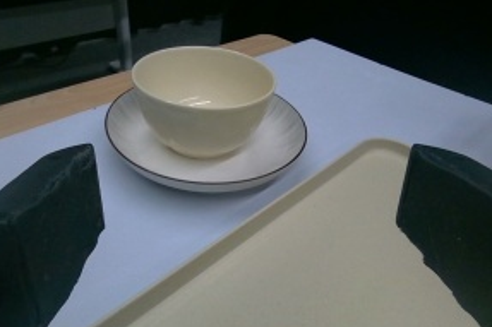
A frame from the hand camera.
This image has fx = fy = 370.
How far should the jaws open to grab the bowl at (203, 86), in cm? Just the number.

10.1

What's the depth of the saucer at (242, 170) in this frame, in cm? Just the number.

32.5

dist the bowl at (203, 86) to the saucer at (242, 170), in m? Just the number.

0.102

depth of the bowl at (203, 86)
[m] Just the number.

0.368

